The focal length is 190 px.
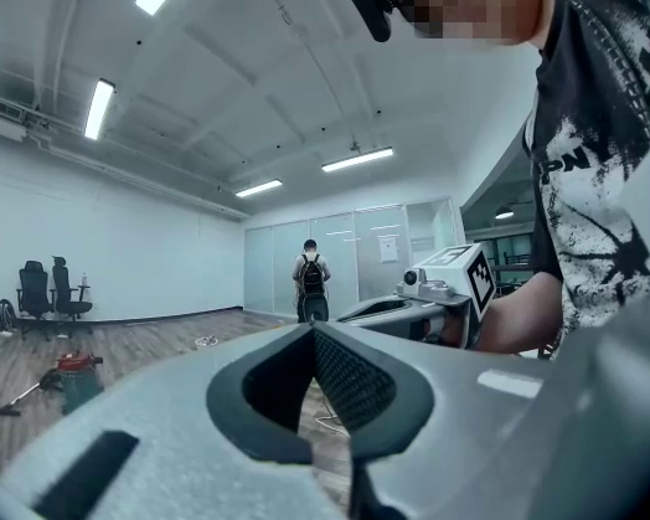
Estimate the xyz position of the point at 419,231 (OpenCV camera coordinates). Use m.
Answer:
(1.941, -0.543, 3.622)

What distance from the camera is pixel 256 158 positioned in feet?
12.783

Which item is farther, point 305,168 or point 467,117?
point 305,168

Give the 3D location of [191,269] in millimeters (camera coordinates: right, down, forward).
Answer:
(-3276, 330, 4011)

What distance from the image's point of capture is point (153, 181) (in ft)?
8.482

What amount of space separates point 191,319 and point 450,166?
21.773 ft

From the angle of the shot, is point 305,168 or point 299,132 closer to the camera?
point 299,132

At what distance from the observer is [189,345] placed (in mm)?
2325

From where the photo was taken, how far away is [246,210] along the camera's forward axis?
5.410m

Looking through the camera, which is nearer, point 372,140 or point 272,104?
point 272,104

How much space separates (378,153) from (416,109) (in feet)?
4.049

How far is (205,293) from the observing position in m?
4.322

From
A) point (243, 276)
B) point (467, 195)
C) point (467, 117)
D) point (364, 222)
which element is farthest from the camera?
point (243, 276)

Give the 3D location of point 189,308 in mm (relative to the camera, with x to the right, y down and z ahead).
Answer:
(-3257, 1278, 3898)

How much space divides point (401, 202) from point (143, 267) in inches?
222.47

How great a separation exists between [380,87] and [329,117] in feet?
3.466

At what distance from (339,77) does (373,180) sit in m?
2.284

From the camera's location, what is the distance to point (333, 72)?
1967 mm

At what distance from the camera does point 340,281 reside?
13.721 ft

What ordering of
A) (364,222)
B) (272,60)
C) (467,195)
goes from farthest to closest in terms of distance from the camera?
1. (364,222)
2. (467,195)
3. (272,60)

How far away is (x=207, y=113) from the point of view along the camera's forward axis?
2363 mm

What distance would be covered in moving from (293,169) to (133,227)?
3958 mm

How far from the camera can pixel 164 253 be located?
338.0 cm
